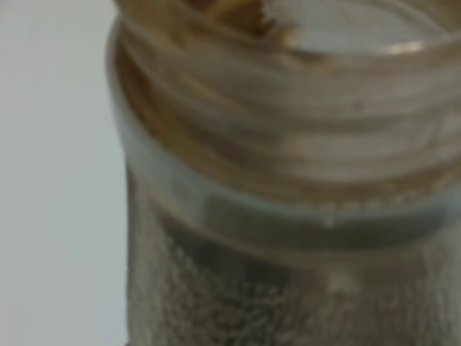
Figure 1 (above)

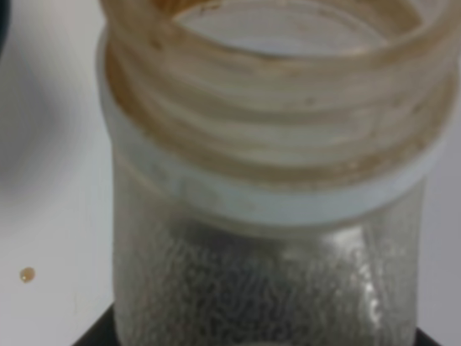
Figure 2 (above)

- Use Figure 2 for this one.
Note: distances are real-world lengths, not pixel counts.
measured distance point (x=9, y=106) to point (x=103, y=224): 65 millimetres.
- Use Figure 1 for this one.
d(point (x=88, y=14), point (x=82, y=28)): 6 millimetres.
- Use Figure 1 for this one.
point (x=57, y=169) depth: 258 millimetres.
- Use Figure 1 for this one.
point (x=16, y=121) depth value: 229 millimetres.
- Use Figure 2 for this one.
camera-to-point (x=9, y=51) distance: 193 millimetres.
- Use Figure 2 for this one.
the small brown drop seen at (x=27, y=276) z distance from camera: 199 millimetres.
